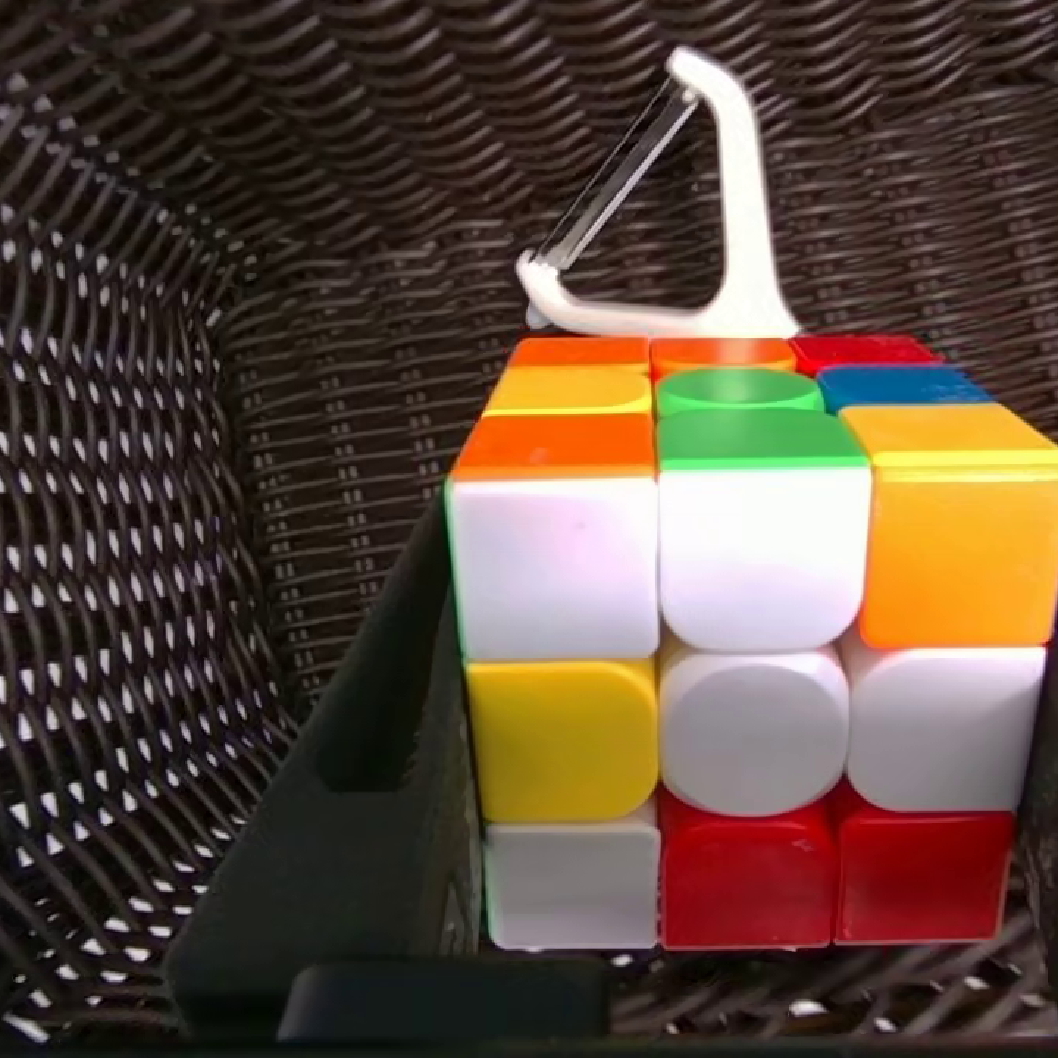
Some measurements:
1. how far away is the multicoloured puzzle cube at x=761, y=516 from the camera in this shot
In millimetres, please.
92 mm
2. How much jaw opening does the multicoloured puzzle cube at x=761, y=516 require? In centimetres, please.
6.0 cm
